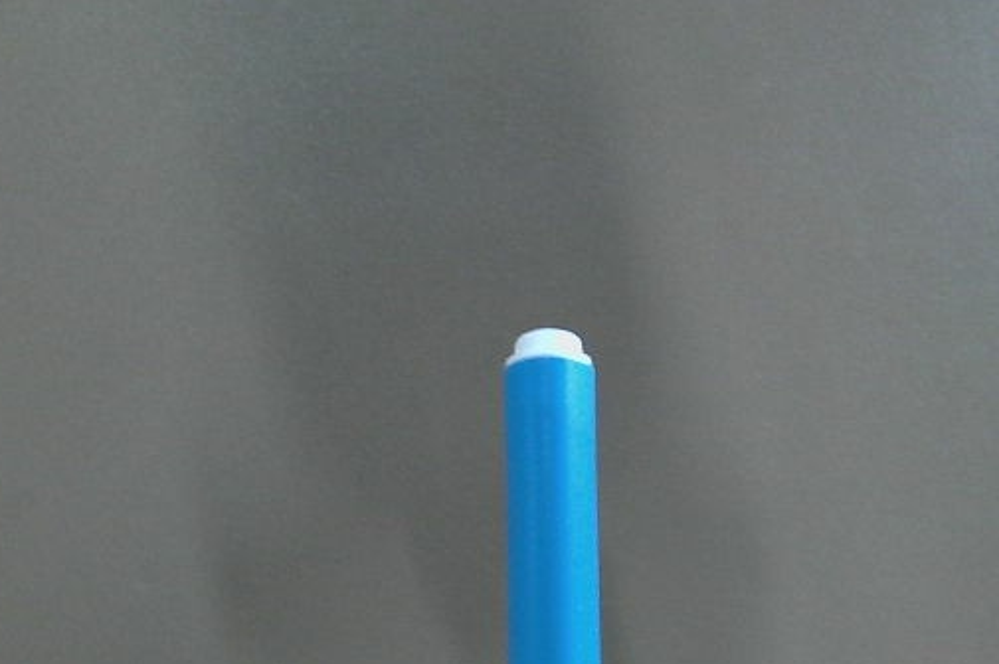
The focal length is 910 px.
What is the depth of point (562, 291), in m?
0.245
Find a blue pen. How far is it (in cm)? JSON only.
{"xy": [548, 380], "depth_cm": 14.4}
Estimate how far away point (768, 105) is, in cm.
24.9
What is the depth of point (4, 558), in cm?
23.5
